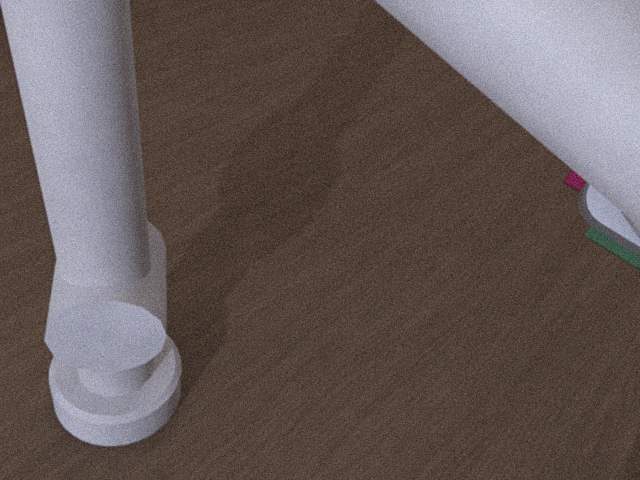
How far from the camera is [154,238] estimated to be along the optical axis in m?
0.423

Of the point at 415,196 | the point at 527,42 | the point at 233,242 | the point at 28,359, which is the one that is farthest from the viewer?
the point at 415,196

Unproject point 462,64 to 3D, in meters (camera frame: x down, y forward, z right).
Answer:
(-0.052, 0.201, 0.042)

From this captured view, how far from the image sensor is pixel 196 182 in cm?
66.6

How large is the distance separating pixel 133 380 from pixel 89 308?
0.094m

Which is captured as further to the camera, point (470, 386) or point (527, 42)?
point (470, 386)

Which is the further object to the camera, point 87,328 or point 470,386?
point 470,386

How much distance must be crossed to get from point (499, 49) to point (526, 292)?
0.472 m

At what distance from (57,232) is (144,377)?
140 mm

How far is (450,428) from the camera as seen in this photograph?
0.510m

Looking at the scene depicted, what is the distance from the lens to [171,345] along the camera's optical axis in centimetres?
48.3

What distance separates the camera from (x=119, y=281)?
375 mm

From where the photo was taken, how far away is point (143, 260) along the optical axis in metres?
0.382

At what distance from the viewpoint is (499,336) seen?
58.3cm

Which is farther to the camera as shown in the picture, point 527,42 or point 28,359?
point 28,359

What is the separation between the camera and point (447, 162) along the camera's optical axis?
2.476 ft

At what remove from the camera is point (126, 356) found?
40.2cm

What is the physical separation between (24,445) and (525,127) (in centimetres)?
39.2

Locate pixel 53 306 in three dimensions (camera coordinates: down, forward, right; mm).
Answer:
(37, 376, -147)

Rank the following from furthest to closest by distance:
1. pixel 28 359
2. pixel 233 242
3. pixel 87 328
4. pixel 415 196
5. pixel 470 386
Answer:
pixel 415 196, pixel 233 242, pixel 470 386, pixel 28 359, pixel 87 328

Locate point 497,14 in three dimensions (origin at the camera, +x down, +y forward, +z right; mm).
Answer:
(-60, 183, 47)

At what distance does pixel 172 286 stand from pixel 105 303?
200 mm

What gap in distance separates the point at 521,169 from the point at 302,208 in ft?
0.883
